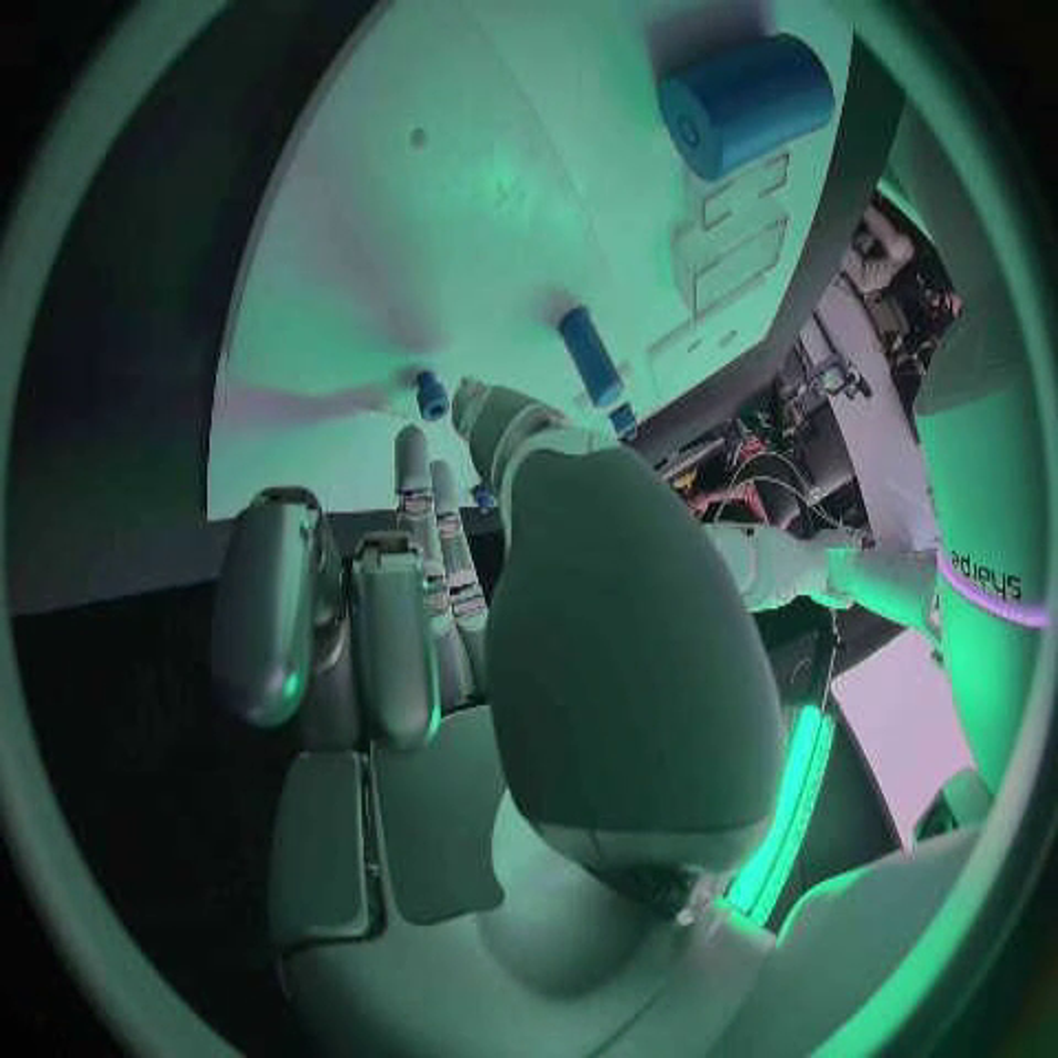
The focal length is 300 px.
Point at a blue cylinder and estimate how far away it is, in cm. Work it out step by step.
Pixel: (578, 331)
Endpoints: (570, 312), (611, 402)
Size in the image = √((611 − 570)² + (402 − 312)²) = 99 px
Actual size ≈ 4.2 cm
Distance = focal length × actual size ÷ size in the image = 300 × 4.2 ÷ 99 = 12.7 cm
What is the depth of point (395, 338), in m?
0.104
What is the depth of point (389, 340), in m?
0.104
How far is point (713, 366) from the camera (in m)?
0.281
